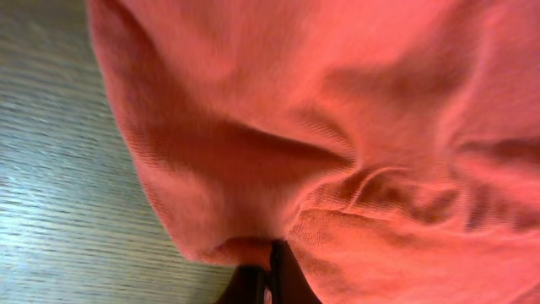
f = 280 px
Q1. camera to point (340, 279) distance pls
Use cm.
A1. 11.6 centimeters

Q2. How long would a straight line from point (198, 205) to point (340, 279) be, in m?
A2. 0.069 meters

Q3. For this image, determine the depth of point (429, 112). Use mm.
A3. 92 millimeters

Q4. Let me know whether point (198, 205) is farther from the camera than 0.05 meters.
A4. yes

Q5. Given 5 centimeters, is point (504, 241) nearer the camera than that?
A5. no

